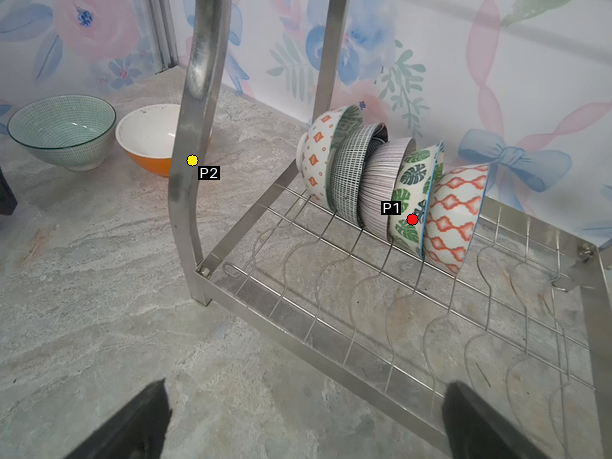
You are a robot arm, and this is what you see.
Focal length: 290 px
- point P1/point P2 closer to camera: Point P2
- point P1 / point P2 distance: 20.6 cm
